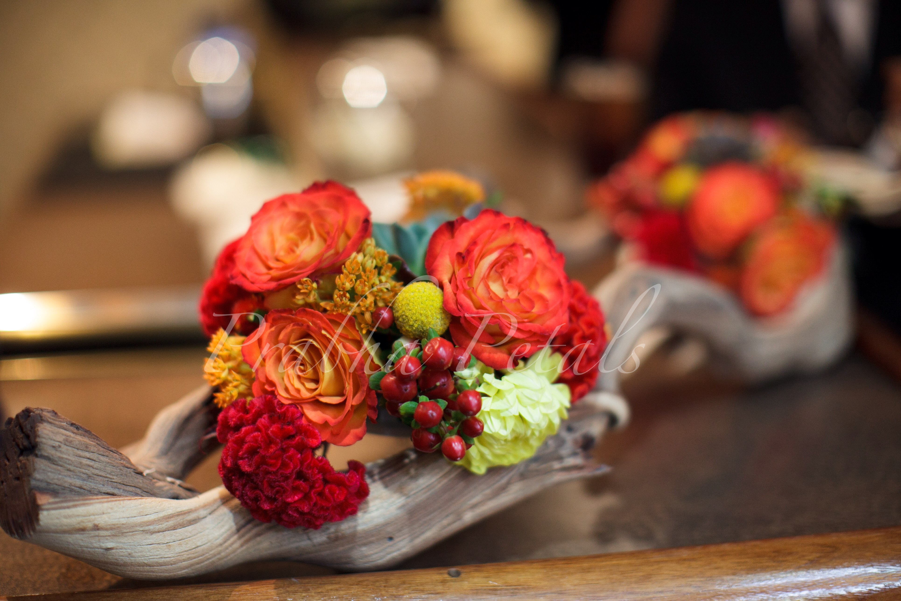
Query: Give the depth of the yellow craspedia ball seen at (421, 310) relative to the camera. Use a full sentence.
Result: The camera sees the yellow craspedia ball seen at (421, 310) at a depth of 405 mm.
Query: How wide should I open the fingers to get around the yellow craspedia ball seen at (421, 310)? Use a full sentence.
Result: Width-wise, the yellow craspedia ball seen at (421, 310) comes in at 27 mm.
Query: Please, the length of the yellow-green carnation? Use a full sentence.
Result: Measured along its longest side, the yellow-green carnation is about 71 mm.
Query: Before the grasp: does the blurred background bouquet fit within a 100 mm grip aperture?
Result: Nope.
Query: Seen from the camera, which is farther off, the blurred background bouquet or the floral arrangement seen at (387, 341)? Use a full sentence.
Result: Of the blurred background bouquet and the floral arrangement seen at (387, 341), the one farther from the camera is the blurred background bouquet.
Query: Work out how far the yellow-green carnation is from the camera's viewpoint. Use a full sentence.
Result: The yellow-green carnation has a depth from the camera of 406 mm.
